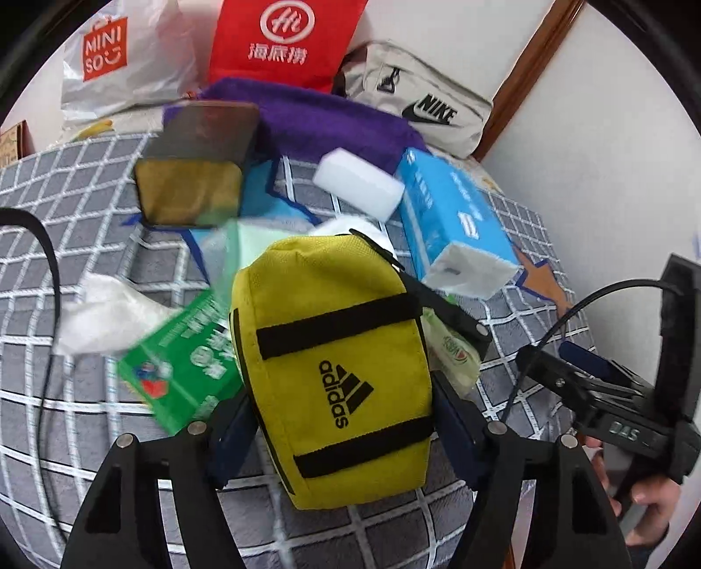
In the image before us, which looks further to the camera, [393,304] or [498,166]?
[498,166]

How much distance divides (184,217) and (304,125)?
0.24 meters

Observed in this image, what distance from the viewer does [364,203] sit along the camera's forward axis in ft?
0.80

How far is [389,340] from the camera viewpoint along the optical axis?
0.10 metres

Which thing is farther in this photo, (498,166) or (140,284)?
(498,166)

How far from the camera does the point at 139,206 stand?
0.480 ft

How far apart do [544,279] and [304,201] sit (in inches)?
14.43

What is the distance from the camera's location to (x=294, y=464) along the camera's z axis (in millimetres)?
80

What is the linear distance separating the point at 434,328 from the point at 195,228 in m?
0.18

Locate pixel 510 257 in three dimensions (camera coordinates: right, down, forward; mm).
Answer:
(140, -26, 207)

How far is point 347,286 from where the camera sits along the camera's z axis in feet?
0.33

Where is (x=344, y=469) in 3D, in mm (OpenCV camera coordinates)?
(-2, 67, 81)

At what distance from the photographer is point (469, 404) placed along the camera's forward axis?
84 mm

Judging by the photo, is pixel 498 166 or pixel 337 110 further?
pixel 498 166

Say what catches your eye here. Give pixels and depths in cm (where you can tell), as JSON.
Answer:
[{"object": "crumpled white tissue", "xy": [105, 312]}, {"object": "mint cloth", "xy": [244, 245], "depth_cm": 14.9}, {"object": "green tissue packet", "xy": [184, 363], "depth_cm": 10.8}, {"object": "checkered cloth", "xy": [64, 416]}]

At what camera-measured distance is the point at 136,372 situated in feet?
0.30

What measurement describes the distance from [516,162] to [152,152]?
81.3cm

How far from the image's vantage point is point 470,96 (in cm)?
44.5
